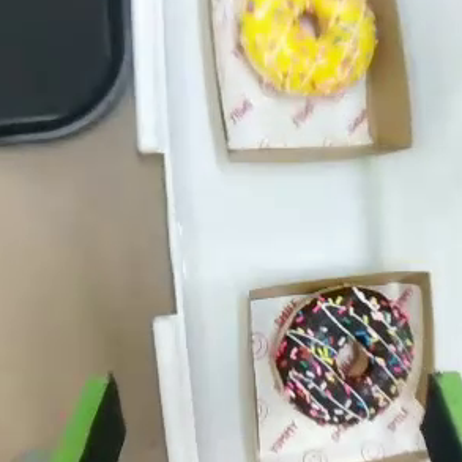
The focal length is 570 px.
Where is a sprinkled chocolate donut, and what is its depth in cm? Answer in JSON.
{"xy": [346, 346], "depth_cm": 34.5}
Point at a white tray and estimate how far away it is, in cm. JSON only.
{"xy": [440, 205], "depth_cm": 40.6}
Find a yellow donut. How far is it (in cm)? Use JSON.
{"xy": [300, 62], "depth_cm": 33.7}
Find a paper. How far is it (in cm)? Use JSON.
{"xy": [265, 119], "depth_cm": 36.7}
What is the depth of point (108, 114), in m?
0.345
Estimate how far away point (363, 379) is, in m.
0.345
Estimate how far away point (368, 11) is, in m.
0.354
